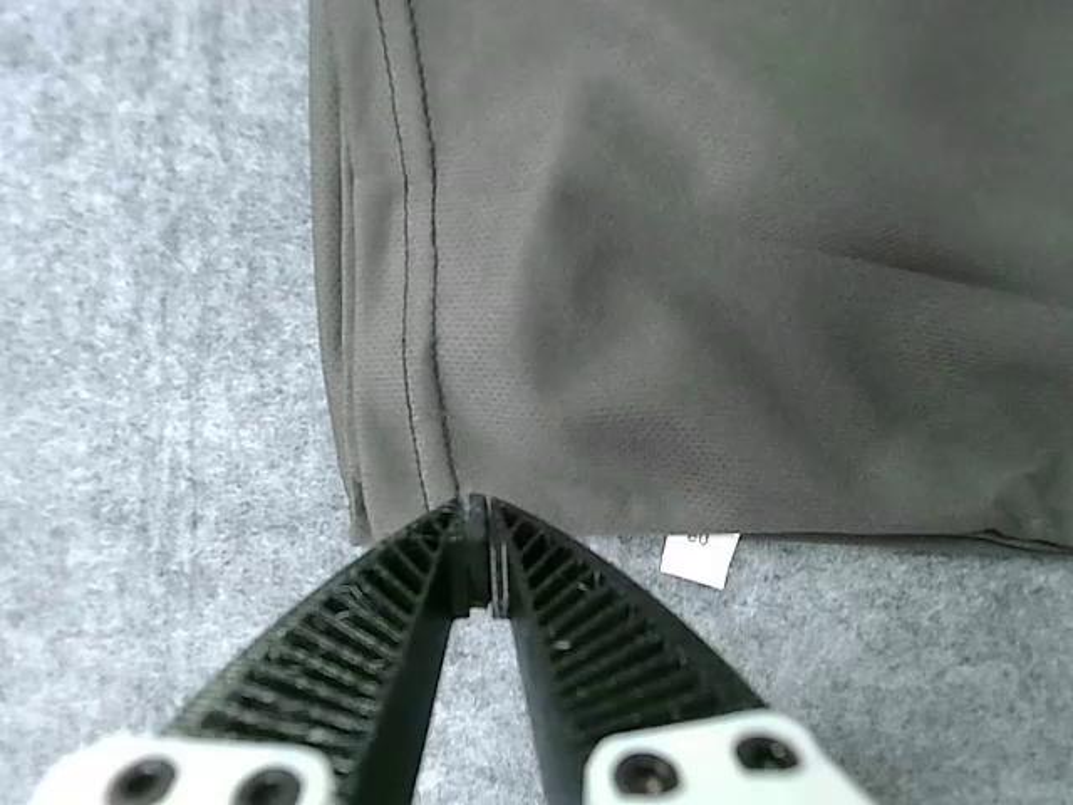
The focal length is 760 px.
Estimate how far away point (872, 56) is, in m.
0.155
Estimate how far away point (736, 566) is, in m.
0.169
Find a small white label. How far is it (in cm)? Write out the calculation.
Pixel: (699, 559)
Opposite edges: (664, 542), (730, 562)
Apparent size = sqrt((730 - 664)**2 + (562 - 542)**2) = 69 px
Actual size ~ 1.5 cm
Distance = focal length * actual size / apparent size = 760 * 1.5 / 69 = 16.5 cm
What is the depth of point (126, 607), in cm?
17.6
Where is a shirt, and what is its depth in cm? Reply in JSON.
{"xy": [704, 285], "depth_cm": 15.7}
